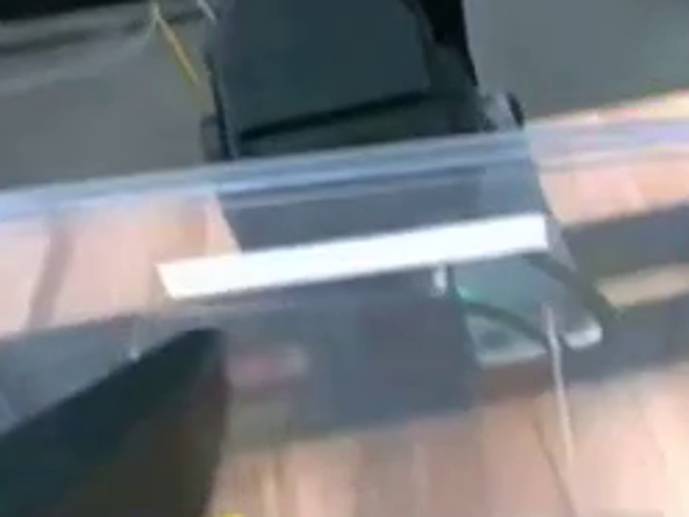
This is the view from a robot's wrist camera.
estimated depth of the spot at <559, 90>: 2.00 m
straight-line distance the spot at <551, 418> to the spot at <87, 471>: 0.30 m
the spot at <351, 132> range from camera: 0.27 m
